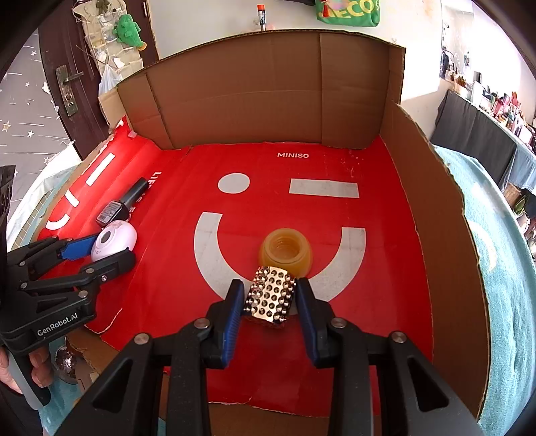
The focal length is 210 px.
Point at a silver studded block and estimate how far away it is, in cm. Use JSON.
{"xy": [270, 296], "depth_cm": 10.6}
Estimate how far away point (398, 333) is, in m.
0.064
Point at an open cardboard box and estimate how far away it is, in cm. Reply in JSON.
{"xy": [254, 94], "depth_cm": 18.7}
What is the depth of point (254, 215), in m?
0.172
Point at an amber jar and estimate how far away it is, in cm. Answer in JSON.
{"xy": [285, 250], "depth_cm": 13.0}
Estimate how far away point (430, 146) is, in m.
0.090
